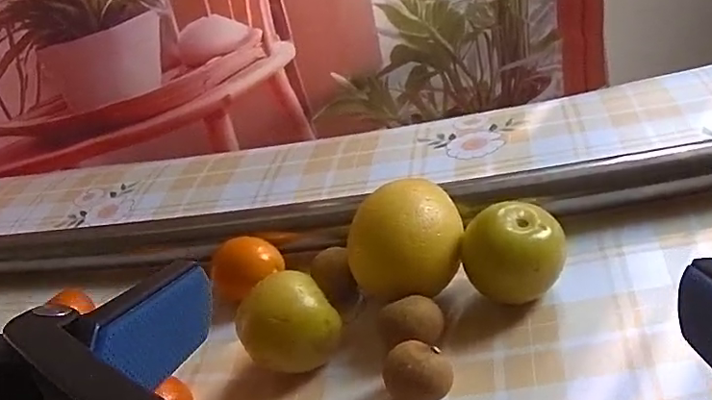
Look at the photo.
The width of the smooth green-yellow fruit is 1.8 inches.
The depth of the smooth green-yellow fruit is 12.1 inches.
